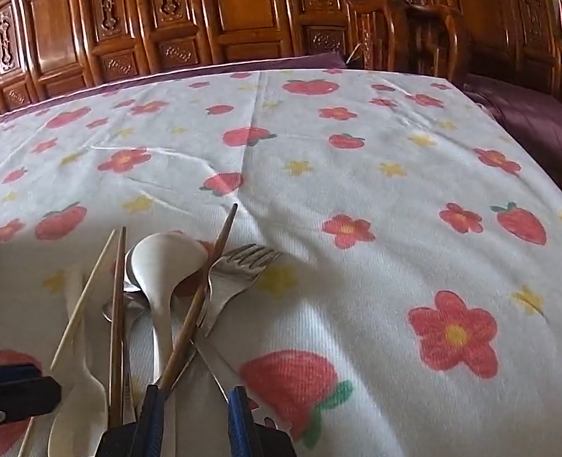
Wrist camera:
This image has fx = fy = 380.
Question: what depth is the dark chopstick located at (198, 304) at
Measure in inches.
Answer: 7.3 inches

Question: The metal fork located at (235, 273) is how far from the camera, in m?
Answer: 0.200 meters

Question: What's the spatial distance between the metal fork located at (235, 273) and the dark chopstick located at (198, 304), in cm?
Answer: 2.7 centimeters

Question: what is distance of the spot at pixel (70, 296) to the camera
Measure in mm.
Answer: 209 millimeters

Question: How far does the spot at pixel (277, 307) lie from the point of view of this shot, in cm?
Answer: 19.9 centimeters

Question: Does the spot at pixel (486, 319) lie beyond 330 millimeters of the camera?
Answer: no

